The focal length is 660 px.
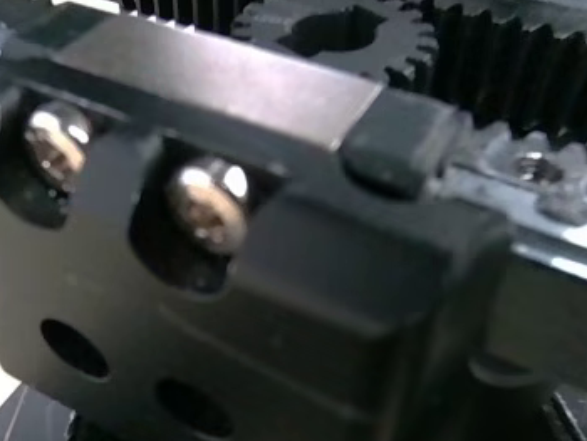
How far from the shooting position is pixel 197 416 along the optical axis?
55mm

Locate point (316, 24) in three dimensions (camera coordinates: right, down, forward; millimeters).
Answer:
(2, -18, 64)

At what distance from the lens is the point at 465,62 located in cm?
6.8

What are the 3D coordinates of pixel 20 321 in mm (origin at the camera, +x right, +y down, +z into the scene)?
(-24, 9, 56)

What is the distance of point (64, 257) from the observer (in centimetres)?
4.8

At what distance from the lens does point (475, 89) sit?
2.75 inches

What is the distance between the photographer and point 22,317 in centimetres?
5.5

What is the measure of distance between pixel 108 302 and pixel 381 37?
0.106ft

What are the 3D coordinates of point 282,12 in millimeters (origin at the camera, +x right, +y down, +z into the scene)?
(-1, -19, 63)

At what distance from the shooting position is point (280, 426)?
49mm

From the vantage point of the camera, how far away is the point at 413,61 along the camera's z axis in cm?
5.7

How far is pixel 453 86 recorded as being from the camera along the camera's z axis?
70mm

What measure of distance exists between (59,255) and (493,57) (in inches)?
1.75

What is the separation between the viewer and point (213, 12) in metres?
0.076

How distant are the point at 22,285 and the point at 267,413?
22 millimetres
